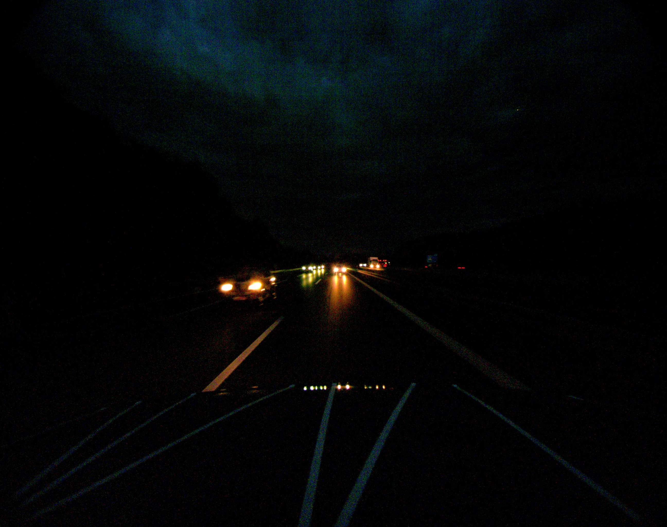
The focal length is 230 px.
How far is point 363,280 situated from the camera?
21640 mm

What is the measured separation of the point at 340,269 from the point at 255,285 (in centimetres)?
3108

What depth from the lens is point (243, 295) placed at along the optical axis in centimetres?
852

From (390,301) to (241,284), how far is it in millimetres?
5981

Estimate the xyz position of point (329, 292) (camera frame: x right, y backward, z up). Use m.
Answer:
(-0.32, -13.68, -1.52)

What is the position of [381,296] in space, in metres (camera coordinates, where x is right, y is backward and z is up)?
(2.28, -11.39, -1.48)

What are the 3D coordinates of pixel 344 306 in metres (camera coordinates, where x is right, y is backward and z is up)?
(0.40, -9.15, -1.57)

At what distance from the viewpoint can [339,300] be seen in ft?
34.3

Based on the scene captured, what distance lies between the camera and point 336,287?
1590 cm

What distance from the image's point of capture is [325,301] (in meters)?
10.4

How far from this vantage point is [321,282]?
69.6 ft

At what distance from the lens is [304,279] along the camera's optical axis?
25193 millimetres

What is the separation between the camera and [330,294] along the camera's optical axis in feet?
41.5

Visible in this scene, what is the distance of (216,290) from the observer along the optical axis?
17.1 m
